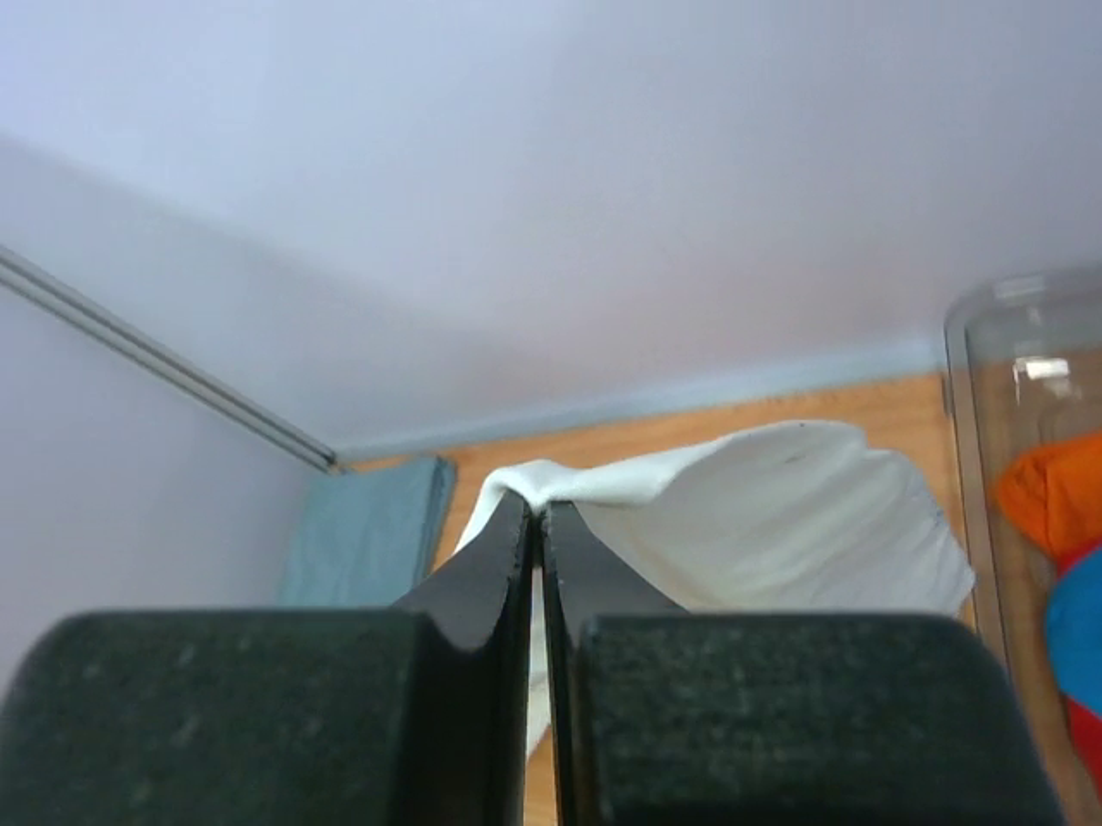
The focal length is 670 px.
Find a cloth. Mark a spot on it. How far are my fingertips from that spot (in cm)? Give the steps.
Where the fingertips would meet: at (538, 501), depth ≈ 14.9 cm
Cloth: at (1051, 491), depth ≈ 50.1 cm
Forward = object depth - fingertip depth = 50.1 - 14.9 = 35.2 cm
Right of the fingertips ≈ 38.7 cm
Down from the fingertips ≈ 4.2 cm
Distance = √(forward² + right² + down²) = √(35.2² + 38.7² + 4.2²) = 52.5 cm
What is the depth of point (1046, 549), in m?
0.495
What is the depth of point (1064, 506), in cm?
49.5
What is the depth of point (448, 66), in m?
0.472
